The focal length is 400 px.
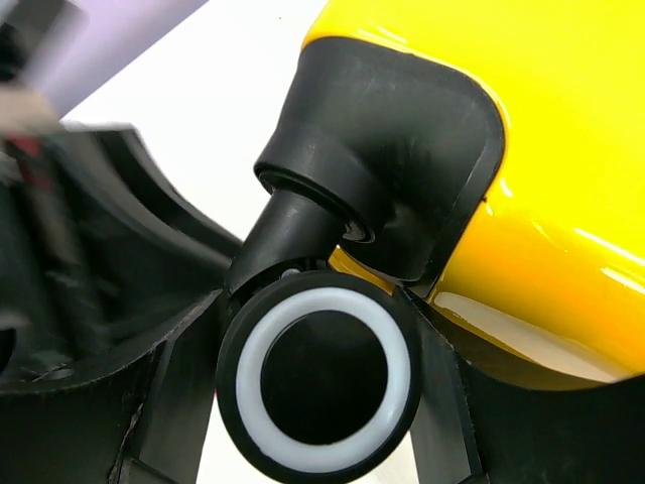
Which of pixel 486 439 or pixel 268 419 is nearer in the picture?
pixel 486 439

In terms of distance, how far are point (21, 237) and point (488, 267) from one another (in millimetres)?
152

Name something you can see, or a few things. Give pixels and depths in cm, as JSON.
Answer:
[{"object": "black caster wheel", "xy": [317, 378], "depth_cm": 9.6}, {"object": "black wheel housing", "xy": [403, 151], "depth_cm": 11.2}]

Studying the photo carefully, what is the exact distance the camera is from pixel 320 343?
0.097 m

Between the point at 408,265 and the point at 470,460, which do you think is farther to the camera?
the point at 408,265

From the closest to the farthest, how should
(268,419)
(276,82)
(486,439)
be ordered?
(486,439), (268,419), (276,82)

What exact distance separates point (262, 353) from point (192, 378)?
2.5 centimetres

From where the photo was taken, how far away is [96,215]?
0.437 ft

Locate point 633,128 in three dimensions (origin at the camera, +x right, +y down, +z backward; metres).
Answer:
(0.081, -0.030, -0.099)

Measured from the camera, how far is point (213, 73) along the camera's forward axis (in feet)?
1.503

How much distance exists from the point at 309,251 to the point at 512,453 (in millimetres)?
74

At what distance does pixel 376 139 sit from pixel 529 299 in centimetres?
6.2

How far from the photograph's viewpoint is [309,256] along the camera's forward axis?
118mm

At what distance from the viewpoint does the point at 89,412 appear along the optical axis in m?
0.061

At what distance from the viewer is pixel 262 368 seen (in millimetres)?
96

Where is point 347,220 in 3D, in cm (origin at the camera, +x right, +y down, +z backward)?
(0.8, -0.7, -12.0)

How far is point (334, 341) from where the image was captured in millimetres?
98

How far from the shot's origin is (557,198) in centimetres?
10.1
